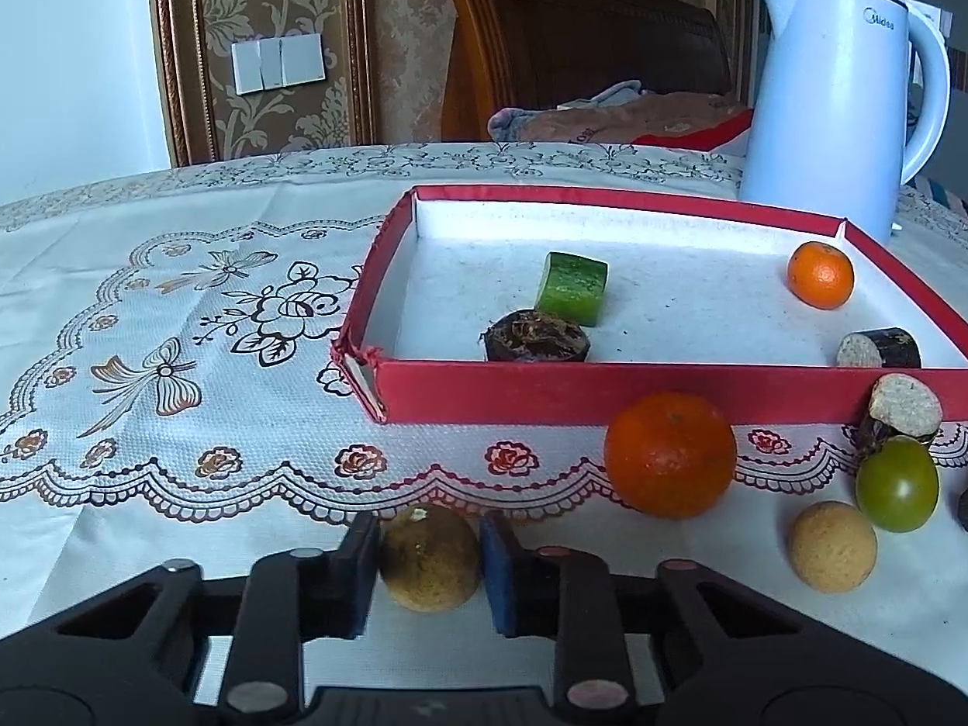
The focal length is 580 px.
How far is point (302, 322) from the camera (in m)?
0.284
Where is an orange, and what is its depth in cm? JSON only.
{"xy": [668, 450], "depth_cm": 16.4}
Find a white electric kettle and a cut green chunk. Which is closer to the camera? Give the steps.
White electric kettle: at (828, 127), depth ≈ 33.9 cm
Cut green chunk: at (574, 281), depth ≈ 25.6 cm
Depths: 25.6 < 33.9
Answer: cut green chunk
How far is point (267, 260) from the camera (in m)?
0.355
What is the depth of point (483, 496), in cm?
18.9
